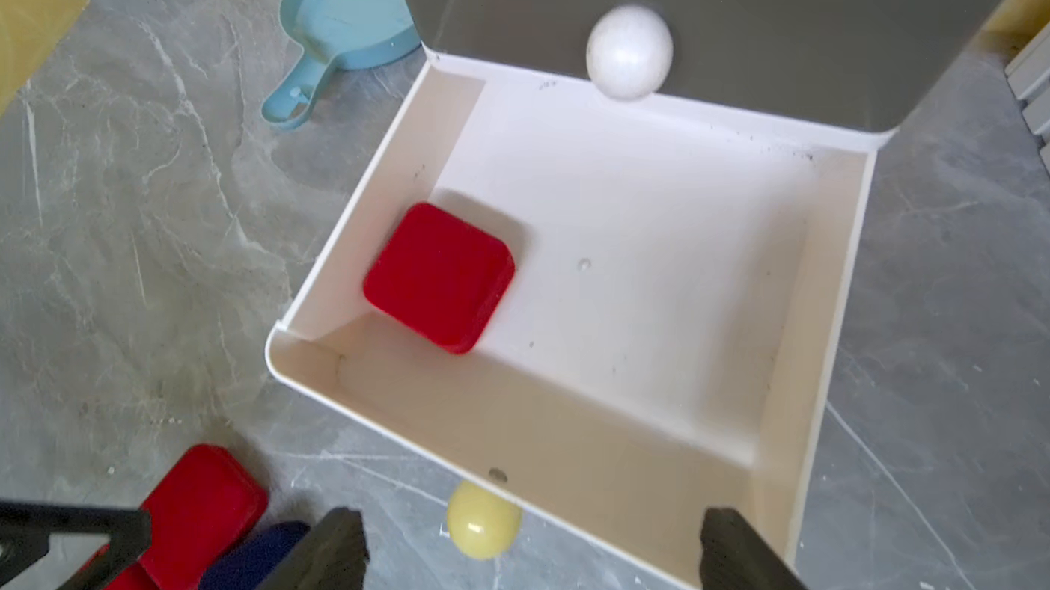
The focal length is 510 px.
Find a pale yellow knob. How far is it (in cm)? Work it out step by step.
Position in the image: (486, 517)
Edge pixels: (447, 508), (513, 540)
Size in the image = √((513 - 447)² + (540 - 508)²) = 73 px
Physical size ≈ 2.7 cm
Distance = focal length · physical size / size in the image = 510 · 2.7 / 73 = 18.9 cm
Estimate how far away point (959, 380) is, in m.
0.285
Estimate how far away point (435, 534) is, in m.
0.283
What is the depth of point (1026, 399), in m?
0.278
